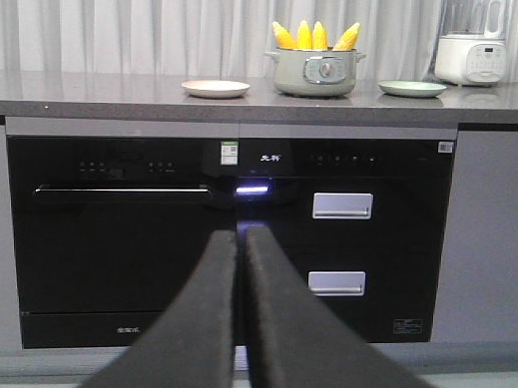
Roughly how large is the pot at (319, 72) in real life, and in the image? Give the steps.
True size ≈ 22.8 cm
Opposite edges: (275, 71), (356, 73)
Size in pixels = √((356 − 275)² + (73 − 71)²) = 81 px
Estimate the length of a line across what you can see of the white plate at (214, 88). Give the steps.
True size ≈ 17.2 cm
Opposite edges: (185, 88), (248, 88)
Size in pixels = 248 − 185 = 63 px
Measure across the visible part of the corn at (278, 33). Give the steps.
True size ≈ 8.7 cm
Opposite edges: (272, 25), (291, 48)
Size in pixels = √((291 − 272)² + (48 − 25)²) = 30 px
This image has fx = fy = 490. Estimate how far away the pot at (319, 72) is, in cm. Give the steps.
Depth = focal length × true size / size in pixels = 490 × 22.8 / 81 = 137.9 cm
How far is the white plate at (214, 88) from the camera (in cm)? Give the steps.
Depth = focal length × true size / size in pixels = 490 × 17.2 / 63 = 133.8 cm
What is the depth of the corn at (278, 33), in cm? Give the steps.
Depth = focal length × true size / size in pixels = 490 × 8.7 / 30 = 142.1 cm
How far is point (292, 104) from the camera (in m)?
1.309
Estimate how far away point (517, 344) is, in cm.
150.9
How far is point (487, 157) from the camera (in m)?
1.345
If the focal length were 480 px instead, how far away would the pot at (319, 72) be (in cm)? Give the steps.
Depth = focal length × true size / size in pixels = 480 × 22.8 / 81 = 135.1 cm
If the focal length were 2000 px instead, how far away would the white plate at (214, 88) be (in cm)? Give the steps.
Depth = focal length × true size / size in pixels = 2000 × 17.2 / 63 = 546.0 cm
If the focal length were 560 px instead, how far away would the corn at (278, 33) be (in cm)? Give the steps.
Depth = focal length × true size / size in pixels = 560 × 8.7 / 30 = 162.4 cm
